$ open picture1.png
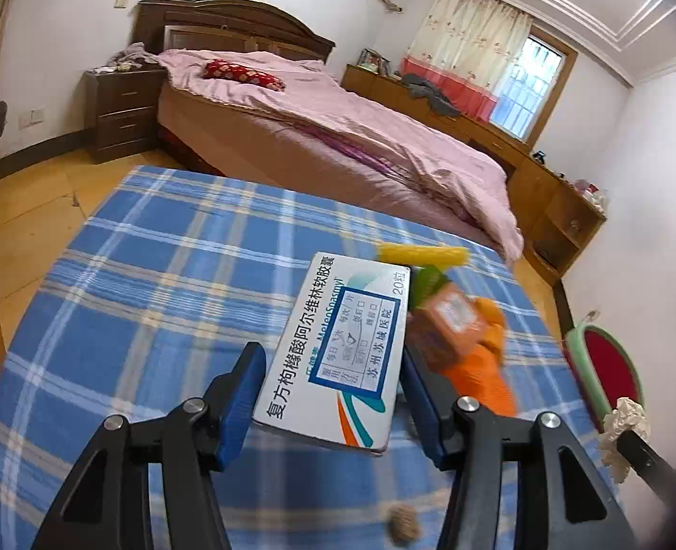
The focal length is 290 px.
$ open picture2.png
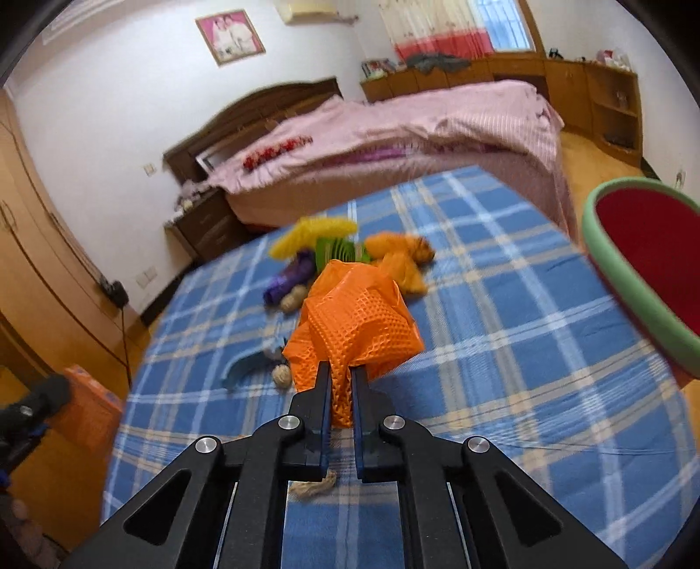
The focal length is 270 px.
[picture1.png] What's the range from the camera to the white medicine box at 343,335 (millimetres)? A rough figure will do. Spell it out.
one hundred seventeen millimetres
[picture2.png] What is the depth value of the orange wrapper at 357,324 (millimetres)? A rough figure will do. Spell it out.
one hundred twenty millimetres
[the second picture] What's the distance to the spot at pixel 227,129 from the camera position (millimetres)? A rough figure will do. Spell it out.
one thousand seven hundred sixty-three millimetres
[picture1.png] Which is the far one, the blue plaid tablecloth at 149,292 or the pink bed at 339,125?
the pink bed
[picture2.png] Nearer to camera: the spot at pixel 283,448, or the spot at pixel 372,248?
the spot at pixel 283,448
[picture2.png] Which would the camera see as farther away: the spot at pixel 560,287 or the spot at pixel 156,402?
the spot at pixel 156,402
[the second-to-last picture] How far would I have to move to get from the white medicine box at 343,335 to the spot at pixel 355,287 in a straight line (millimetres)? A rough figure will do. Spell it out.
twenty-six millimetres
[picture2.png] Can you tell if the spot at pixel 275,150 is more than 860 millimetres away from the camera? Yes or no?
yes
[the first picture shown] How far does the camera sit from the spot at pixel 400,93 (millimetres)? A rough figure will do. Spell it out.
two thousand seven hundred eighty-two millimetres
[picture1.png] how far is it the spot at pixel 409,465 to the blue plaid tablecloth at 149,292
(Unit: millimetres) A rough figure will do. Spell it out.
two hundred nine millimetres
